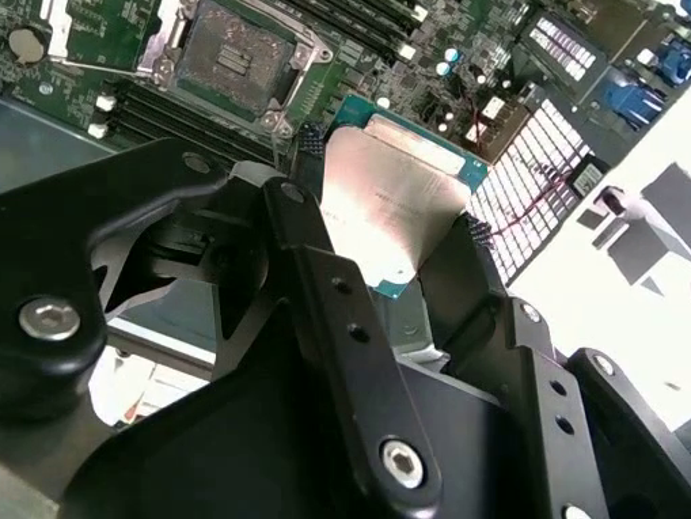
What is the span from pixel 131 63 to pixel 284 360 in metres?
0.308

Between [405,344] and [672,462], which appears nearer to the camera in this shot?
[672,462]

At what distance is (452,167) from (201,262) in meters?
0.072

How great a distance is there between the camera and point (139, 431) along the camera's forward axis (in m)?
0.061

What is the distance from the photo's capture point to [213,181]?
0.102 metres

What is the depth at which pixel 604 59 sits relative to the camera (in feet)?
0.722

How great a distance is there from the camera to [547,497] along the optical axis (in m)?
0.070

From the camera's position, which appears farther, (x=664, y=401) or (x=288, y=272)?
(x=664, y=401)

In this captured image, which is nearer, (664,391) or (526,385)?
(526,385)

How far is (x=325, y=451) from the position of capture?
2.61 inches

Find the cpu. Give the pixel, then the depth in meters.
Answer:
[394, 199], 0.147 meters

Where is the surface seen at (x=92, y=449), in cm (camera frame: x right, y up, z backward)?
(-2.9, -2.2, -6.3)

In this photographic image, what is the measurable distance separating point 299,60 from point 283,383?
0.277m

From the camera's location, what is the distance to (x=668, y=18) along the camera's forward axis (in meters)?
0.204

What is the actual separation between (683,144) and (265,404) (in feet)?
0.617

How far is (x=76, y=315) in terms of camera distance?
65 millimetres

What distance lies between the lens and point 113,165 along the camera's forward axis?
0.301ft

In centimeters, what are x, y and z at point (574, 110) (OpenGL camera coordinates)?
(11.3, 7.4, -26.3)
